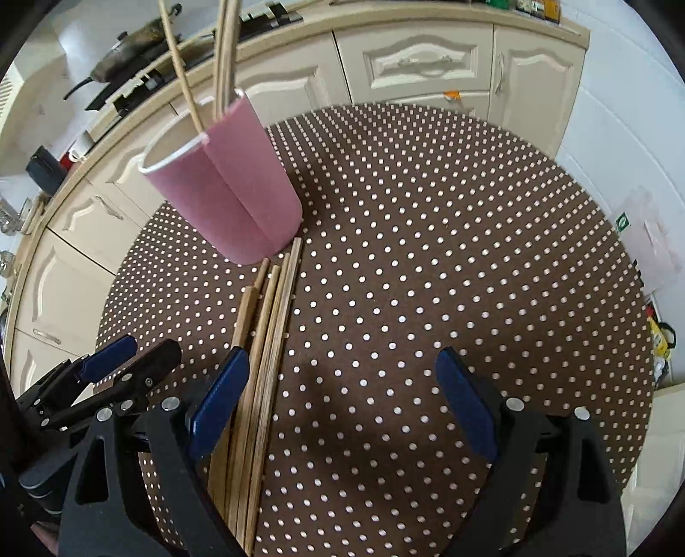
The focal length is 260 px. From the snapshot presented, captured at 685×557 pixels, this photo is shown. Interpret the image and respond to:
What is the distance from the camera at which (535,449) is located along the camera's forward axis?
1.89 inches

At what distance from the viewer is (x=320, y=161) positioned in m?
0.228

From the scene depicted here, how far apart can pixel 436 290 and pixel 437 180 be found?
0.307ft

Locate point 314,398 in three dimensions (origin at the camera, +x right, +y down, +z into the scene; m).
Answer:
(-0.015, 0.069, 0.141)

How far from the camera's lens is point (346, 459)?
12.1 centimetres

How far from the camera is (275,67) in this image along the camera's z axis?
1.355ft

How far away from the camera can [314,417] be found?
5.34 inches

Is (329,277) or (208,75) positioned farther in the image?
(208,75)

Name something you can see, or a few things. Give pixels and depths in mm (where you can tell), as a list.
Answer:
- chopsticks [261, 364]: 152 mm
- counter [412, 13]

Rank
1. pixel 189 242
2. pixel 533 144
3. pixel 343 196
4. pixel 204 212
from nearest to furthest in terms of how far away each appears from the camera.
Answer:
pixel 204 212
pixel 343 196
pixel 189 242
pixel 533 144

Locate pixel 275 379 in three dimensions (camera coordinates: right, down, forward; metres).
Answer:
(-0.041, 0.061, 0.149)

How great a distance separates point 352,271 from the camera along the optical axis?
170mm

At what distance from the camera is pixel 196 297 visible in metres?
0.191

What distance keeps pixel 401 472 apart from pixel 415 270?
0.399 feet

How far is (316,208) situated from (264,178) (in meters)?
0.060

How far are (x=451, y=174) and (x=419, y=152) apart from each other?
37 millimetres

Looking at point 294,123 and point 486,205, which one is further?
point 294,123

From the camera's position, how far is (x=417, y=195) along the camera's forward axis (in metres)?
0.185
